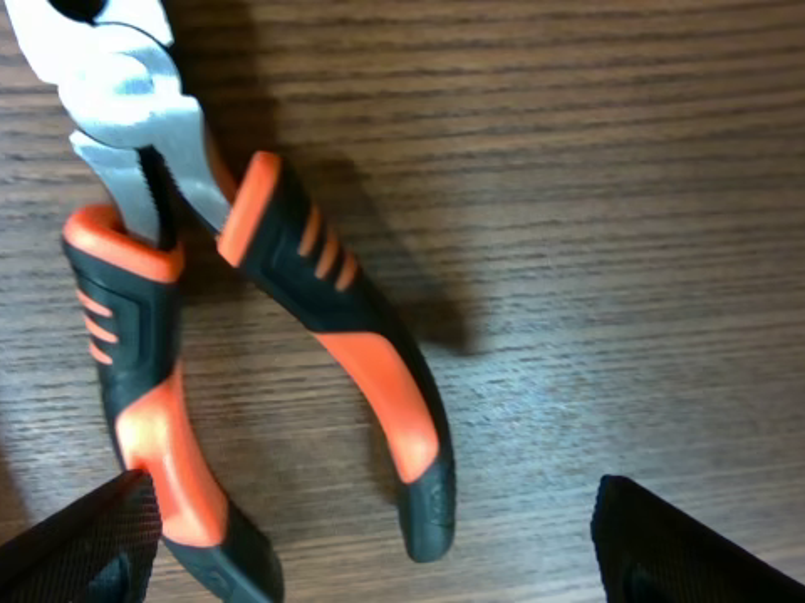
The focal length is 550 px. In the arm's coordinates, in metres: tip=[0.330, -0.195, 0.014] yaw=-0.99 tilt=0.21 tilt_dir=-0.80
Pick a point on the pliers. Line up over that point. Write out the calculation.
Pliers: at (96, 51)
Where the gripper would land: (351, 418)
Offset right in the image ≈ -0.036 m
Offset up in the image ≈ 0.071 m
Image right, in the arm's axes = (cos(yaw), sin(yaw)) = (cos(-0.99), sin(-0.99)) = (0.549, -0.836)
Image up, in the arm's axes = (-sin(yaw), cos(yaw)) = (0.836, 0.549)
Move = offset right × image right + offset up × image up = -0.036 × (0.549, -0.836) + 0.071 × (0.836, 0.549) = (0.040, 0.069) m
Target = tip + move = (0.330, -0.195) + (0.040, 0.069) = (0.370, -0.126) m
Distance to move = √(0.040² + 0.069²) = 0.080 m
Lined up to begin with (within 0.02 m)? 0.080 ≥ 0.02, so no
